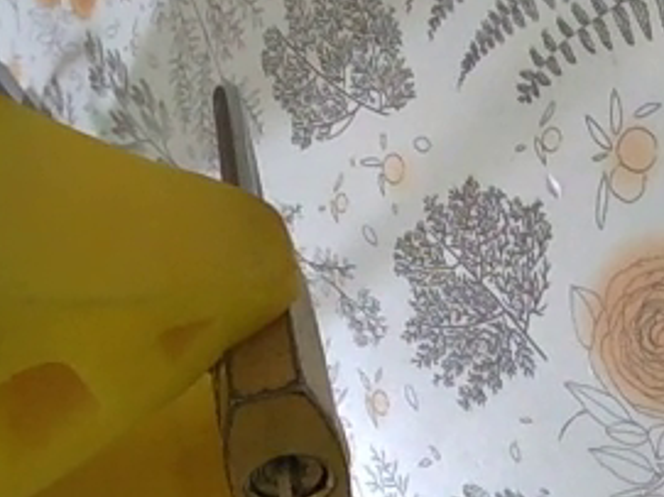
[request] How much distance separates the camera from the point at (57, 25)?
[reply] It's about 46.3 cm away.
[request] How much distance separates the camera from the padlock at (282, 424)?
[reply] It's about 9.4 cm away.
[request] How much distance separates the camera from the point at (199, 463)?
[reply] It's about 11.7 cm away.
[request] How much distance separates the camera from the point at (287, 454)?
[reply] It's about 9.8 cm away.
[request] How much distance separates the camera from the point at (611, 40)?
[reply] It's about 23.2 cm away.
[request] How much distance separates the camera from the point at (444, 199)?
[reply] It's about 27.5 cm away.
